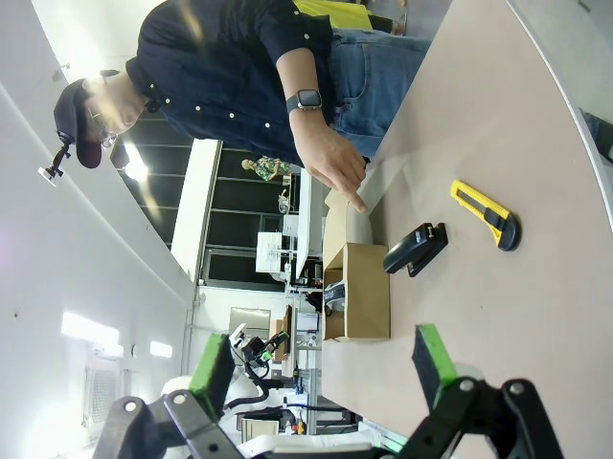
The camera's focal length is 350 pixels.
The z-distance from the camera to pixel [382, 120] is 78.9 centimetres.
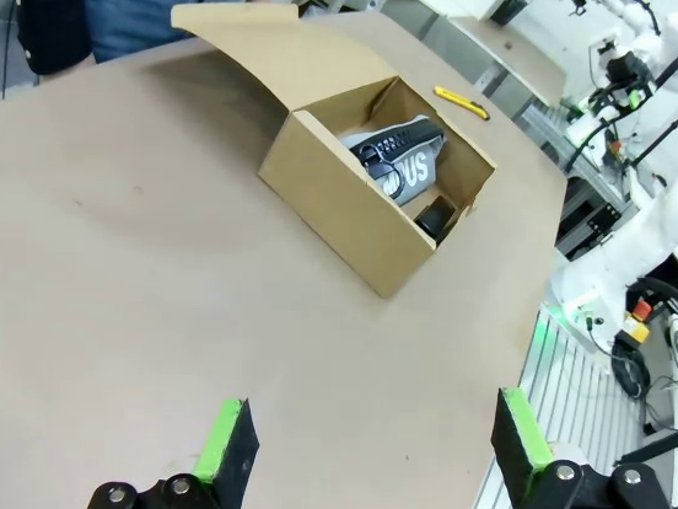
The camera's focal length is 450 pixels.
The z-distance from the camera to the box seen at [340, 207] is 41.2 centimetres.
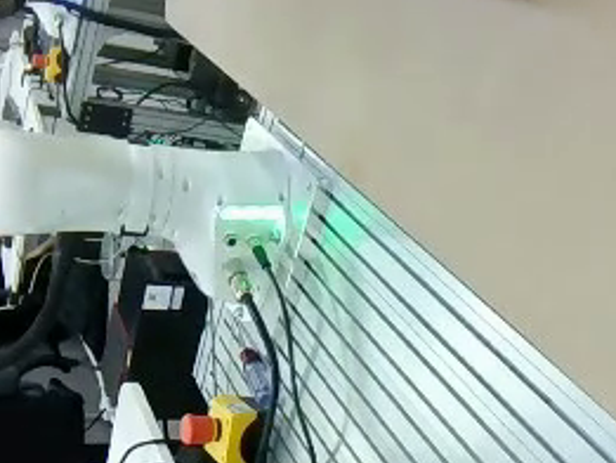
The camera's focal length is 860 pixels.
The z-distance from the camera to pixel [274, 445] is 101.7 centimetres.
